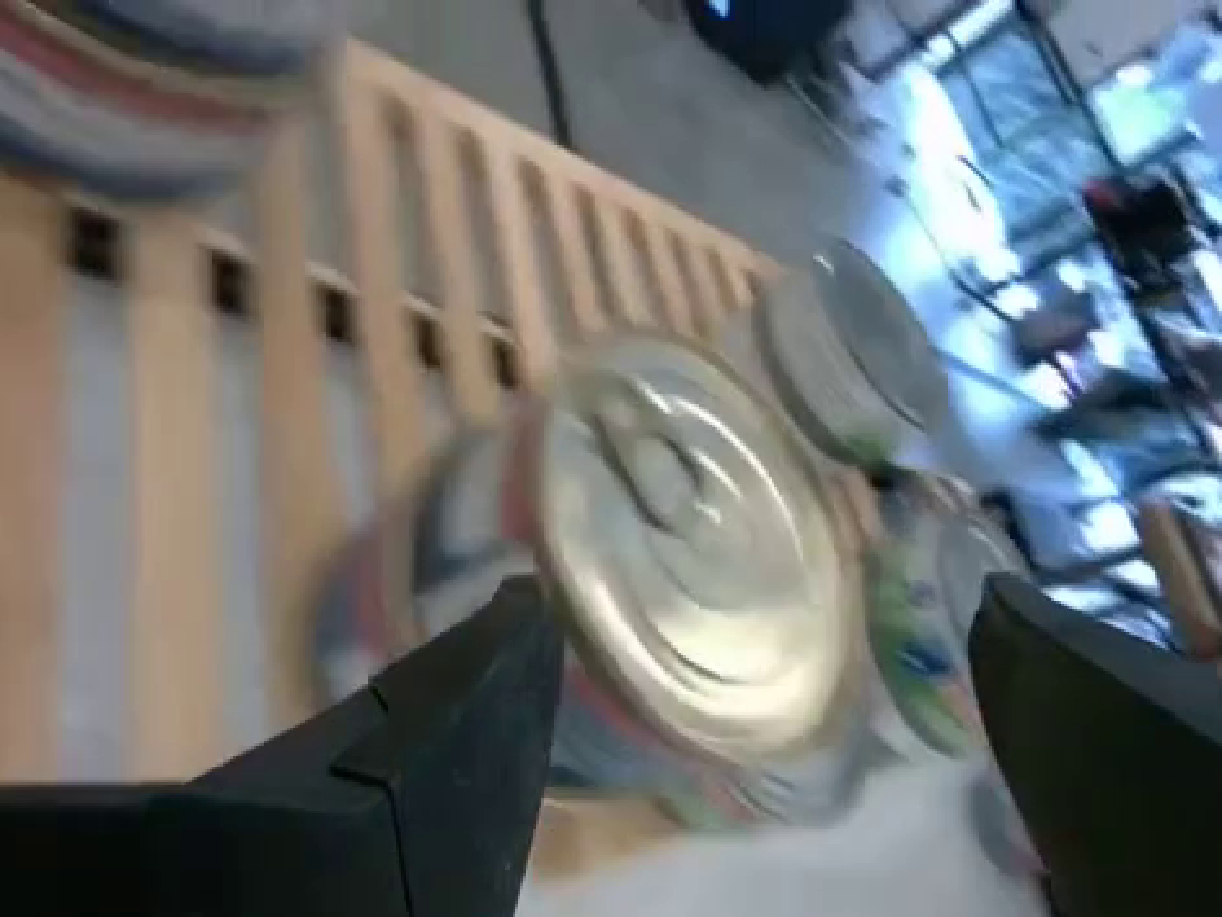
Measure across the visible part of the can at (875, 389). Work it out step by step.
Real size ≈ 8.6 cm
Edge pixels: (777, 283), (932, 450)
Size in the image = √((932 − 777)² + (450 − 283)²) = 228 px
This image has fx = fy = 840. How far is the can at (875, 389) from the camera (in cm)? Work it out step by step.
Distance from the camera = focal length × real size ÷ size in the image = 840 × 8.6 ÷ 228 = 31.7 cm
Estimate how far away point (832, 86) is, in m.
4.069
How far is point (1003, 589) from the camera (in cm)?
9.9
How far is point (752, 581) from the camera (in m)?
0.169
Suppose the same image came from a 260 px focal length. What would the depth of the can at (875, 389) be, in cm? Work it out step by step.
Distance from the camera = focal length × real size ÷ size in the image = 260 × 8.6 ÷ 228 = 9.8 cm
